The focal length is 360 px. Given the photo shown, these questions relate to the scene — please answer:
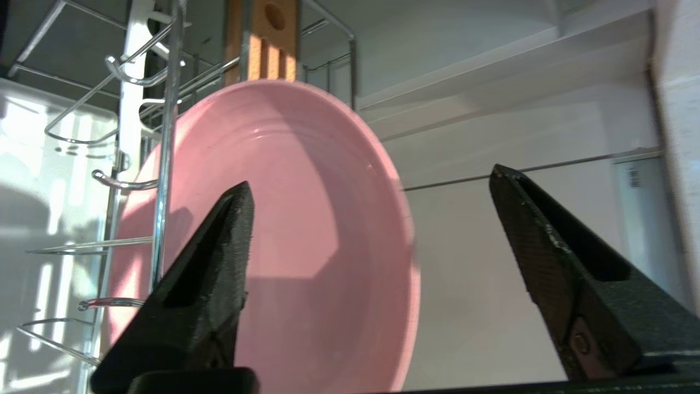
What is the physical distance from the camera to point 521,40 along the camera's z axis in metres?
0.294

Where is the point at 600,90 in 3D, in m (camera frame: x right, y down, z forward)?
(0.225, -0.100, 0.314)

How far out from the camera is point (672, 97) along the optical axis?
0.269 m

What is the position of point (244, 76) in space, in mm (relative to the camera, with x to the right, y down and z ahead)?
(-75, -89, 250)

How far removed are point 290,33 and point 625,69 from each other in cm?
28.5

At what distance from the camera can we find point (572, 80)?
0.316 m

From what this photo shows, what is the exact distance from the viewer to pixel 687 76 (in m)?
0.262

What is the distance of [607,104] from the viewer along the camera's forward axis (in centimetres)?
31.0

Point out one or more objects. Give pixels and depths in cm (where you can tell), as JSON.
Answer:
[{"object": "pink plate", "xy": [307, 219]}, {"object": "pull-out dish rack", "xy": [163, 109]}, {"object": "slotted wood strip", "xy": [270, 49], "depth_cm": 27.5}]

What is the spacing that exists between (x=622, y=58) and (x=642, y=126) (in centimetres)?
5.9

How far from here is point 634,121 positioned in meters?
0.297

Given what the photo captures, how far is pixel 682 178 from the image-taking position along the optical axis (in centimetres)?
25.9

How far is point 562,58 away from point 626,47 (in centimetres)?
4.3

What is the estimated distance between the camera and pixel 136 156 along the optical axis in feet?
0.865

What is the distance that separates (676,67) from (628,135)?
62 millimetres
